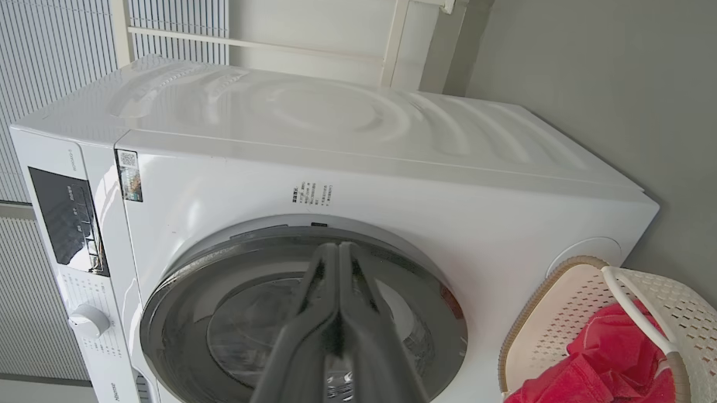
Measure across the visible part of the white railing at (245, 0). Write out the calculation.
Real size: about 98.9 cm
Endpoints: (108, 0), (454, 0)
Size in the image = 454 - 108 = 346 px
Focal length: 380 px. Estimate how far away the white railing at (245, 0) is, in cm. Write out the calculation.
Distance = focal length * real size / size in the image = 380 * 98.9 / 346 = 108.6 cm
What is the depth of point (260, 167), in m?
0.437
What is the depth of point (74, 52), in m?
1.241
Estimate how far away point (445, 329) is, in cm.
50.8
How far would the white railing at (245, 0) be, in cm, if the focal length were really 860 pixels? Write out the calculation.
Distance = focal length * real size / size in the image = 860 * 98.9 / 346 = 245.8 cm
